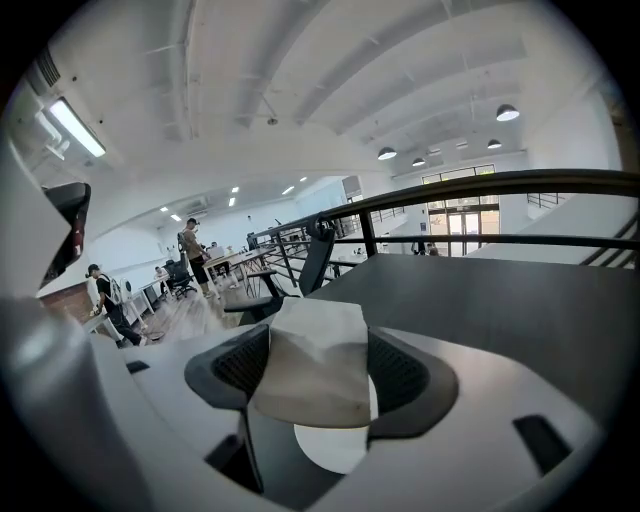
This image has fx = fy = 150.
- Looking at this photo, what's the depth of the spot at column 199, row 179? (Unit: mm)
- It's about 2514mm away.
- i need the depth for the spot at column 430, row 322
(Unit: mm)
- Its depth is about 235mm.
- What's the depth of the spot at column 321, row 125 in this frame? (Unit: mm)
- I'd say 3797mm.
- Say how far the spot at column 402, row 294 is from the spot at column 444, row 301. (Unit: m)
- Around 0.101m, point to point.
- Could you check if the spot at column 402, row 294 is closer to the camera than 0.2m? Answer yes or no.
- No.
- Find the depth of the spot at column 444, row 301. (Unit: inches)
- Maybe 10.6in.
